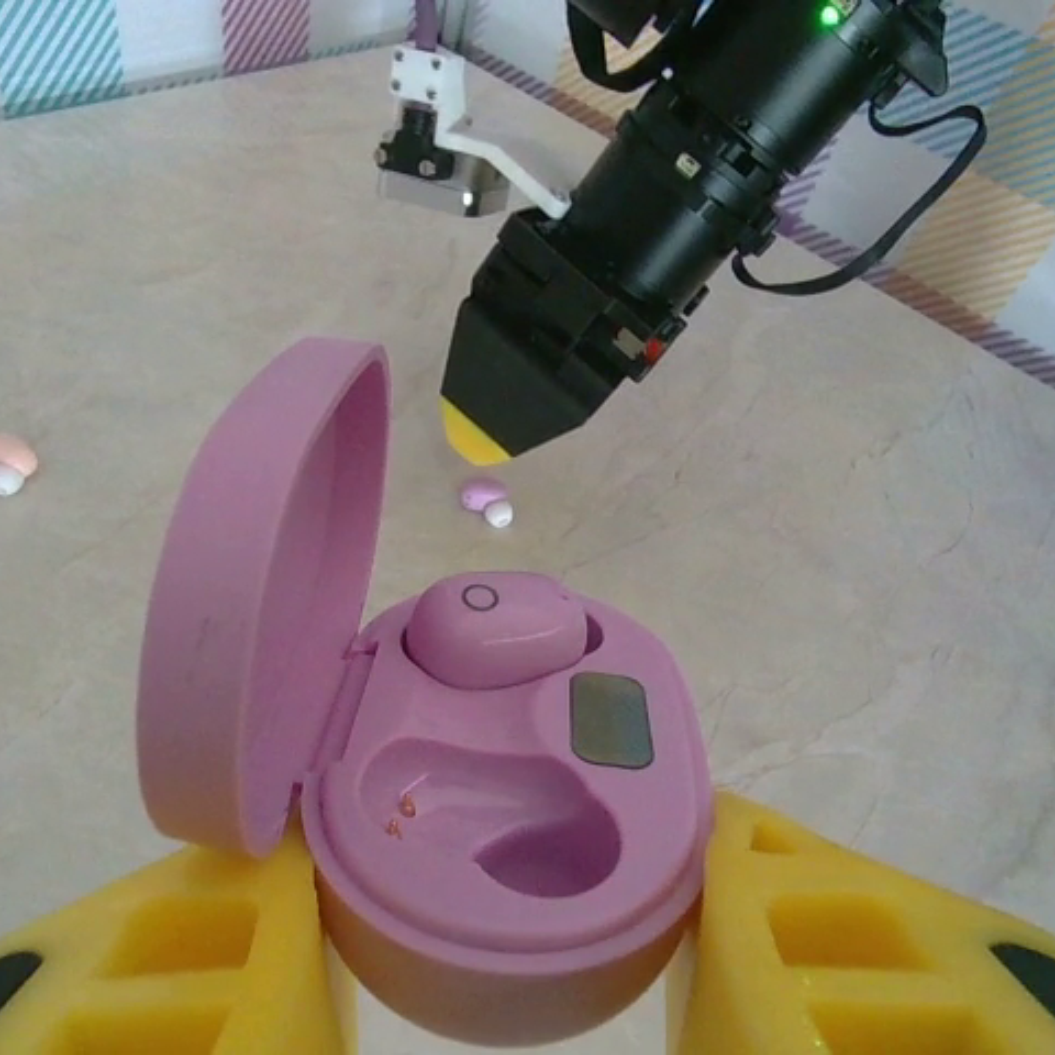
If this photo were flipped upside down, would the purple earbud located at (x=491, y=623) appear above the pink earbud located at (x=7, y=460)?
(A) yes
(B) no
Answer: (A)
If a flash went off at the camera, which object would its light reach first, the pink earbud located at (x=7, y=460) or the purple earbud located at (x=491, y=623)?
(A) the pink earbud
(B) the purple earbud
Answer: (B)
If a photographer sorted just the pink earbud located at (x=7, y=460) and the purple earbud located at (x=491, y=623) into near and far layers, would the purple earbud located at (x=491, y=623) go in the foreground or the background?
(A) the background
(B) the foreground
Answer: (B)
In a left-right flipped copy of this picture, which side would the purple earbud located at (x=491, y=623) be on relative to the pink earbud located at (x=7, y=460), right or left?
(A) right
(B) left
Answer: (B)
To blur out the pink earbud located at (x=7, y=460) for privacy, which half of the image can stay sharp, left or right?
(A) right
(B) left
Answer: (A)
